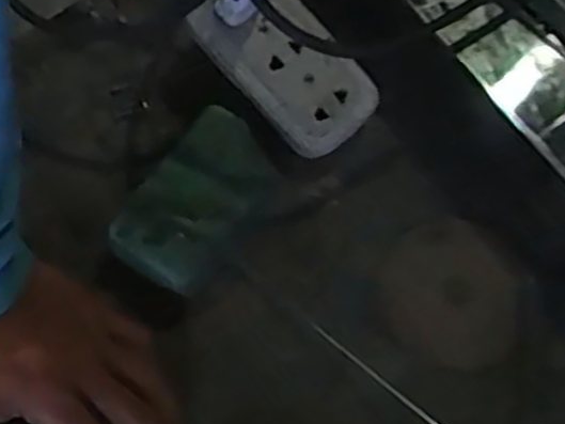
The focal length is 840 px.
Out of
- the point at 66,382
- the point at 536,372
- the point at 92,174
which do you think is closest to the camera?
the point at 66,382

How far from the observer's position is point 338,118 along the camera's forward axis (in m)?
0.476

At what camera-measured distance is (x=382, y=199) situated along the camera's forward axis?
0.484 metres

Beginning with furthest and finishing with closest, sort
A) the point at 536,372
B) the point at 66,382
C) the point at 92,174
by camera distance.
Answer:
the point at 92,174, the point at 536,372, the point at 66,382

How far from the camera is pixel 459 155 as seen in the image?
19.76 inches

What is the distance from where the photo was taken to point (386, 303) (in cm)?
46.2

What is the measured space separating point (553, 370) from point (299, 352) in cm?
12.9

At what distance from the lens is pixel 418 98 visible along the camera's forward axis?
19.71 inches

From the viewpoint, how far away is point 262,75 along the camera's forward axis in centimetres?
47.4

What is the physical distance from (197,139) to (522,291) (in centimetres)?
19.4

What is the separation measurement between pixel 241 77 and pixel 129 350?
0.165 m

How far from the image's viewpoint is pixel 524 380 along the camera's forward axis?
1.433ft

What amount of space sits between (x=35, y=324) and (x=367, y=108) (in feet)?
0.710

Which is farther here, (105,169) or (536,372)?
(105,169)

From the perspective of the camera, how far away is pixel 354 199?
0.481 m

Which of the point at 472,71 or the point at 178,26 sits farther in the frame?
the point at 178,26

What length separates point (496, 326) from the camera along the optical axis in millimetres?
451

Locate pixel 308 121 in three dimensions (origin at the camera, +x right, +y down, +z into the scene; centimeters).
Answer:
(1.4, -5.1, 47.5)

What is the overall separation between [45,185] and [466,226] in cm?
23.7

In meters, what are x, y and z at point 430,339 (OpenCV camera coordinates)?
(0.078, 0.068, 0.453)

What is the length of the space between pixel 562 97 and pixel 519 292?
4.09 inches

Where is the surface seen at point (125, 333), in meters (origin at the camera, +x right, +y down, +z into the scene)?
(-0.082, 0.064, 0.434)
